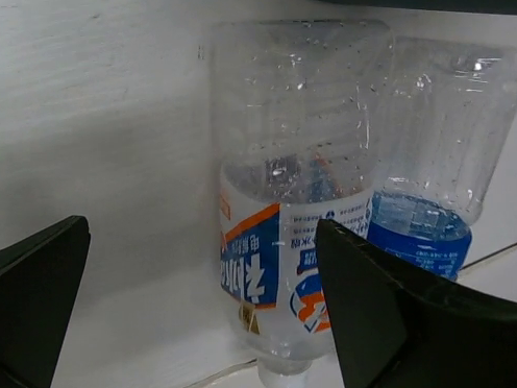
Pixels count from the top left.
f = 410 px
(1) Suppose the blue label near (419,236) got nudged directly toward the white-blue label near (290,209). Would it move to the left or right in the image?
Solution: Left.
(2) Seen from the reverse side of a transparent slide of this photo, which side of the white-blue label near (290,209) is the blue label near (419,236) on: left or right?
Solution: Left.
